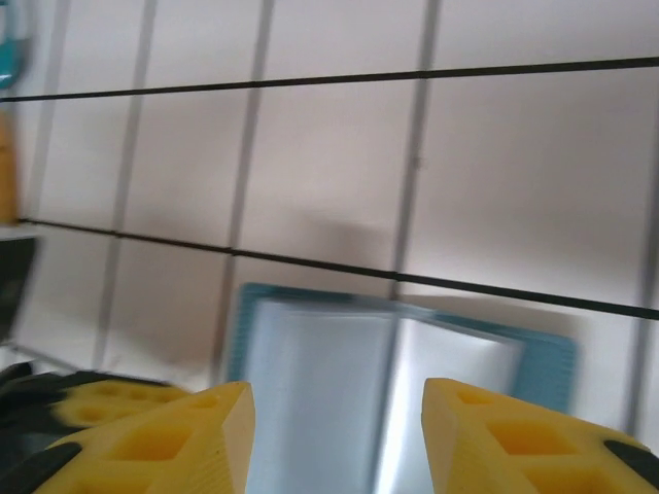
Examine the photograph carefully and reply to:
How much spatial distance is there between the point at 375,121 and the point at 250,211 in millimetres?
86

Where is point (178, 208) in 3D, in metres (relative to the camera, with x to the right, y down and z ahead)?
(-0.096, -0.027, 0.258)

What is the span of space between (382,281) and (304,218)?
0.055 metres

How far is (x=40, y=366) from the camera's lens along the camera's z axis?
304 millimetres

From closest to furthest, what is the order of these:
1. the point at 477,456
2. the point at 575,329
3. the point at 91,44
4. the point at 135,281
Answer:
the point at 477,456
the point at 575,329
the point at 135,281
the point at 91,44

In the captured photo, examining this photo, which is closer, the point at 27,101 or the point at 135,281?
the point at 135,281

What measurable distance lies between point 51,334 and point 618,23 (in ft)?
1.270

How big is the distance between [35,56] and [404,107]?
32.3cm

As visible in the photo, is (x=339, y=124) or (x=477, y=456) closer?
(x=477, y=456)

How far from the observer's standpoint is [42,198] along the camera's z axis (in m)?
0.317

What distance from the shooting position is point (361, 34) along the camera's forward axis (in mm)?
214

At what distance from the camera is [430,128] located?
19.6cm

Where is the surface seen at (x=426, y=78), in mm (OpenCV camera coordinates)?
(48, -85, 200)

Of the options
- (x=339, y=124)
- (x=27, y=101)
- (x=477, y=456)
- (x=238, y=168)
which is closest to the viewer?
(x=477, y=456)

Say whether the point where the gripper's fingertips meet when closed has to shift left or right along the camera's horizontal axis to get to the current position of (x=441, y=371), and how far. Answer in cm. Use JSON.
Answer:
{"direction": "right", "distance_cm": 5.0}

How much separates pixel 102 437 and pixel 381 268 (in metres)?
0.151

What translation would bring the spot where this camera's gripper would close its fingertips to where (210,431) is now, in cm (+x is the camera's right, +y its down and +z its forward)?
(-2.2, -0.4, -2.6)

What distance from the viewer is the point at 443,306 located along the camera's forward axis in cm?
18.8

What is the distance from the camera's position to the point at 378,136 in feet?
0.678

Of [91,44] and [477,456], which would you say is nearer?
[477,456]

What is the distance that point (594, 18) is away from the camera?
0.171 m

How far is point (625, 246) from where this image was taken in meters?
0.161

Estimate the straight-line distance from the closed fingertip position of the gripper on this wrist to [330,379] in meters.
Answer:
0.115

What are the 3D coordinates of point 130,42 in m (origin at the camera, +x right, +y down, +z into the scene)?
(-0.142, -0.150, 0.288)

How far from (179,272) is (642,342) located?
0.238 meters

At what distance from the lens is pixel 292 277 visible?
0.221 metres

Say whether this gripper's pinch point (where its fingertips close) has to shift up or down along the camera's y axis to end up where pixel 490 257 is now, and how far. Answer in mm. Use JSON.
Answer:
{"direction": "up", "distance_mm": 32}
